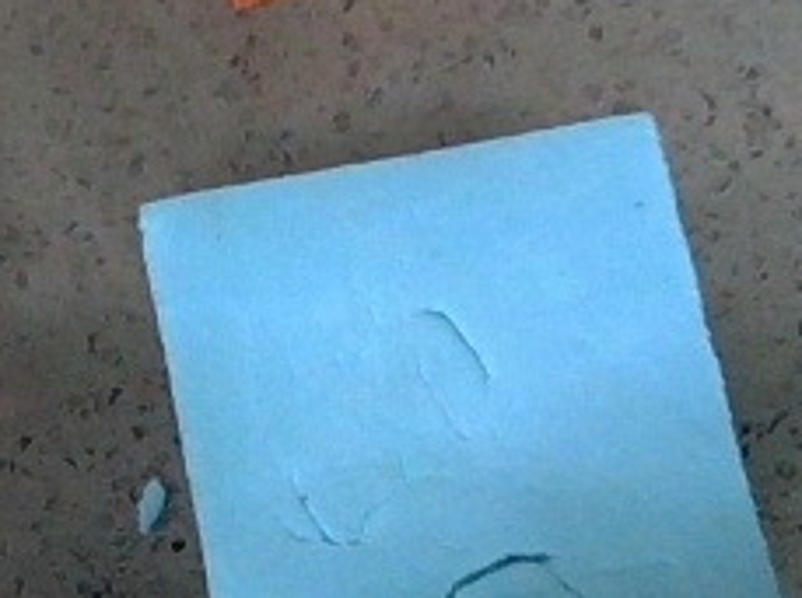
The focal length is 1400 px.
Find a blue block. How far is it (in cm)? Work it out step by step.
Pixel: (471, 473)
Endpoints: (186, 477), (720, 380)
Span in the image = sqrt((720 - 186)**2 + (477 - 380)**2) = 543 px
True span ~ 5.6 cm
Distance from the camera = focal length * true span / span in the image = 1400 * 5.6 / 543 = 14.4 cm
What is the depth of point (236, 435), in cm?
14.2
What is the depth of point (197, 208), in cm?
14.6
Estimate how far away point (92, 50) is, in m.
0.214
